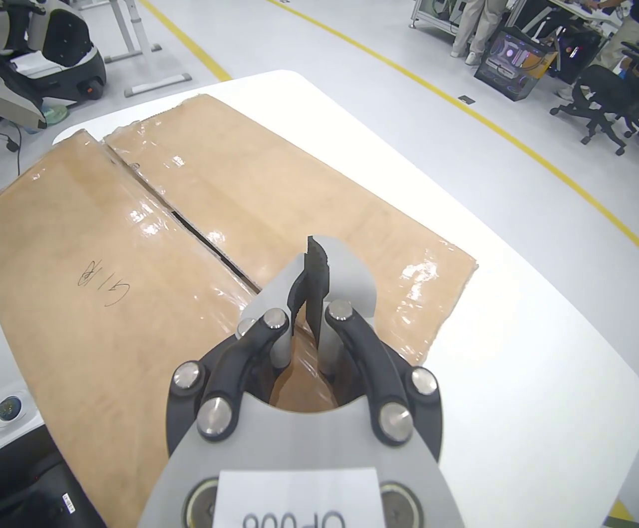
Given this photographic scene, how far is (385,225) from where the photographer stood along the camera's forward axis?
0.581ft

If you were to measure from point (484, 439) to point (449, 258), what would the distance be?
239 mm

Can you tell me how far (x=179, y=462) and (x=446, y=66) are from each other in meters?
3.15

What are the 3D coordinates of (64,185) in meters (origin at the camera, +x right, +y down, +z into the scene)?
(-0.194, -0.057, 0.178)

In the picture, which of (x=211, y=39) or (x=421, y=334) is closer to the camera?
(x=421, y=334)

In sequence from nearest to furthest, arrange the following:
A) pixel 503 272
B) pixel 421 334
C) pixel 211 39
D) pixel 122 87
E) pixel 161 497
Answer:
1. pixel 161 497
2. pixel 421 334
3. pixel 503 272
4. pixel 122 87
5. pixel 211 39

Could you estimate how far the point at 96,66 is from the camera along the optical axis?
1.37 m

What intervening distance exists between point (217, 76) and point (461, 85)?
2.08 meters

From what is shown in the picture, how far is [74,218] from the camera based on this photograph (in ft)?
0.54

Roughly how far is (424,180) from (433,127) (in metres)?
1.56

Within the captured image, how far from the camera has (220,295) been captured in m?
0.14

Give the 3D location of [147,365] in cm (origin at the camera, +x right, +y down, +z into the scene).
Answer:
(-8.5, 5.7, 12.4)

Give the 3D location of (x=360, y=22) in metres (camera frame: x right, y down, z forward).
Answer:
(0.597, -2.725, 2.576)

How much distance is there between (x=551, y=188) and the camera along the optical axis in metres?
1.43

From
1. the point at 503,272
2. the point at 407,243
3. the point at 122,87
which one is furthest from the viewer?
the point at 122,87

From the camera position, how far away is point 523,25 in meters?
1.84

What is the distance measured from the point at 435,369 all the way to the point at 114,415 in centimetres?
30.8

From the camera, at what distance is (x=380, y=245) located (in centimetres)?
16.7

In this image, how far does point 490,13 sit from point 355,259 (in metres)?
3.26

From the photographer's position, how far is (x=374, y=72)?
77.34 inches

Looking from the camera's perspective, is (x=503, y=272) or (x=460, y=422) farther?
(x=503, y=272)

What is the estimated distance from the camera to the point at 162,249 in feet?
0.51

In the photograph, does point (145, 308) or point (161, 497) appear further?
point (145, 308)
